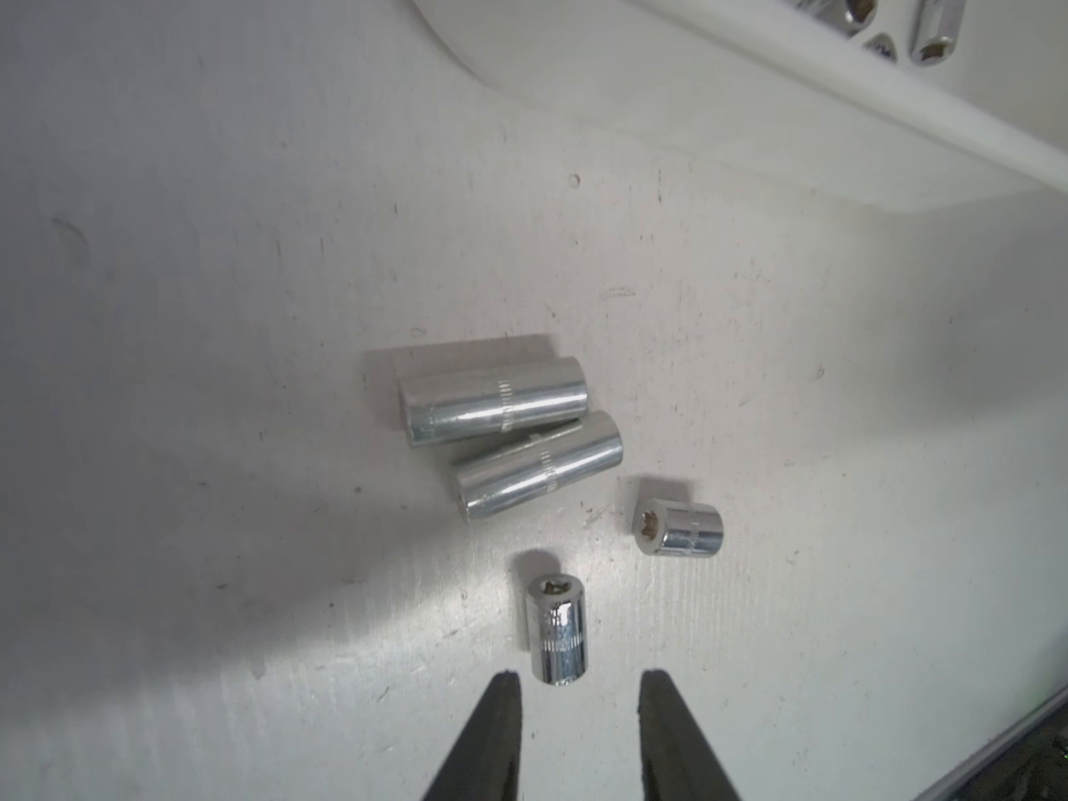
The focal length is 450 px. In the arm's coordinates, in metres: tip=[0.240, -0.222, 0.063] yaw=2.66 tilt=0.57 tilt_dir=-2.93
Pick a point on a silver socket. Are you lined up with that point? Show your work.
Silver socket: at (553, 596)
Spot straight below the gripper: (485, 587)
Error right in the image: about 0.019 m
Error up in the image: about -0.004 m
Image right, in the arm's axes = (cos(yaw), sin(yaw)) = (cos(2.66), sin(2.66)) = (-0.886, 0.463)
Image up, in the arm's axes = (-sin(yaw), cos(yaw)) = (-0.463, -0.886)
Move = error right * image right + error up * image up = 0.019 * (-0.886, 0.463) + (-0.004) * (-0.463, -0.886) = (-0.015, 0.012) m
Target = tip + move = (0.240, -0.222) + (-0.015, 0.012) = (0.225, -0.210) m
Distance to move = sqrt((-0.015)^2 + 0.012^2) = 0.019 m
Lined up (within 0.02 m)? 0.019 < 0.02, so yes
